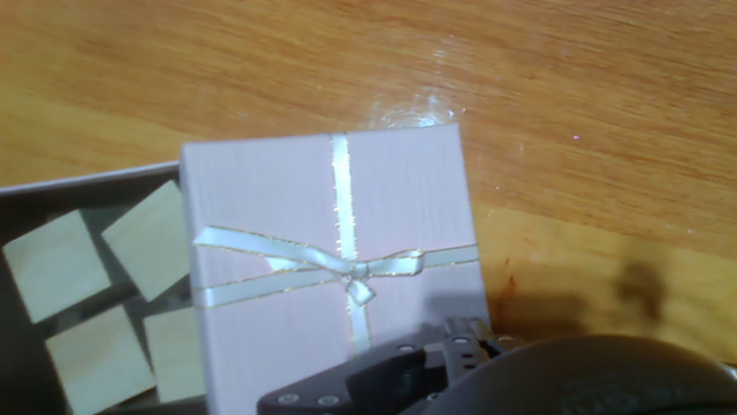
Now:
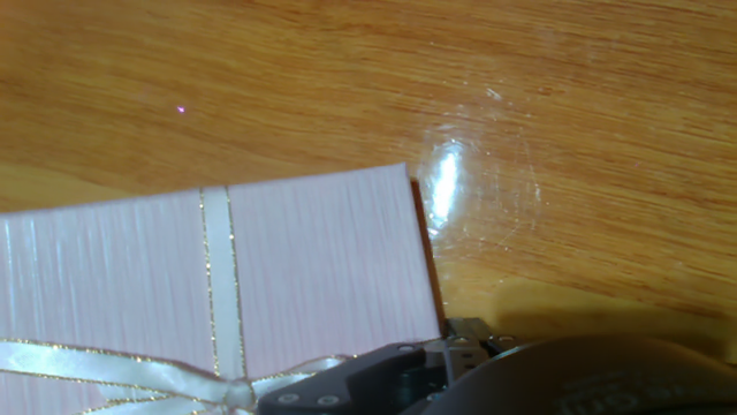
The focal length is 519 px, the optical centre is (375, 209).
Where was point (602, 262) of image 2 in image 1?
[563, 197]
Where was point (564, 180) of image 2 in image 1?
[540, 140]
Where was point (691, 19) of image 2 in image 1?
[632, 30]
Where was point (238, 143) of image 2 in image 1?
[300, 104]
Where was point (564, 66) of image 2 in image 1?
[544, 59]
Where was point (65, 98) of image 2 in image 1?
[153, 60]
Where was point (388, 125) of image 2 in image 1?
[417, 95]
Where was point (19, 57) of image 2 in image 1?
[108, 23]
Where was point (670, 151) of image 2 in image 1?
[612, 123]
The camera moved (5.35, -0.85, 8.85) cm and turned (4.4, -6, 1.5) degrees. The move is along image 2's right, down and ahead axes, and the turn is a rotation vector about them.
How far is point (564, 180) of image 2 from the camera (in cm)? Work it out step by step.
In image 1: (540, 140)
Lens distortion: small
Without the rotation = (540, 140) rotated by (-4.4, 6, -1.5) degrees = (599, 173)
Shift in x = 599 - 564 = 35 px
Pixels from centre = 599 - 375 = 224 px
Depth = (focal length · move right - pixels from centre · move ahead) / shift = (519 · 5.35 - 224 · 8.85) / 35 = (2776.65 - 1982.4) / 35 = 794.25 / 35 = 22.7 cm
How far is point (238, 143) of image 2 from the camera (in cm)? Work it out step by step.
In image 1: (300, 104)
Lens distortion: small
Without the rotation = (300, 104) rotated by (-4.4, 6, -1.5) degrees = (353, 147)
Shift in x = 353 - 238 = 115 px
Pixels from centre = 353 - 375 = -22 px
Depth = (focal length · move right - pixels from centre · move ahead) / shift = (519 · 5.35 - (-22) · 8.85) / 115 = (2776.65 - (-194.7)) / 115 = 2971.35 / 115 = 25.8 cm
